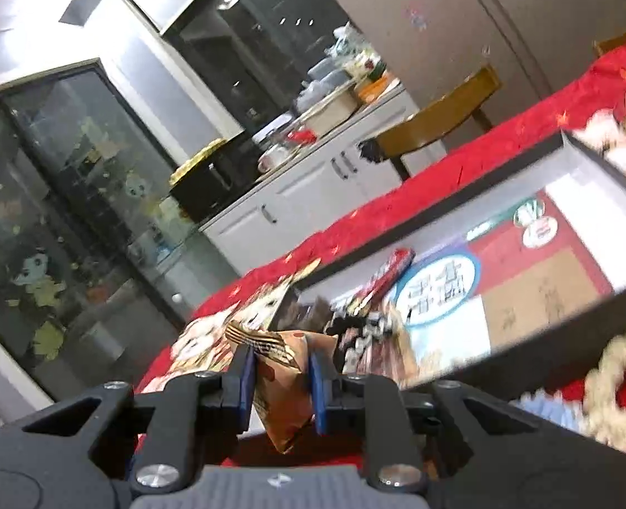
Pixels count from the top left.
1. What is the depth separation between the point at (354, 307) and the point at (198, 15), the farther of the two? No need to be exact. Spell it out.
One thousand seven hundred thirty-five millimetres
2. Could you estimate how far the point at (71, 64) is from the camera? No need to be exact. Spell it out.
Two thousand twenty-two millimetres
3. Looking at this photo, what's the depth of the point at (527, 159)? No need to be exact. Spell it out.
Three hundred twenty-six millimetres
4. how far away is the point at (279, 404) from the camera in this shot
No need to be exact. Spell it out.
One hundred twenty-five millimetres
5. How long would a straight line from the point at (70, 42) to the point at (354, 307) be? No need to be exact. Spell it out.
Two thousand seven hundred nineteen millimetres
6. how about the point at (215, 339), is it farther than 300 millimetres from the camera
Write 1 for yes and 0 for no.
1
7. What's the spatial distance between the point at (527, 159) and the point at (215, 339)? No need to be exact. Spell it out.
Four hundred eighty-two millimetres
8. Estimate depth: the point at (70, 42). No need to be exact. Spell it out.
Two thousand seventy-four millimetres
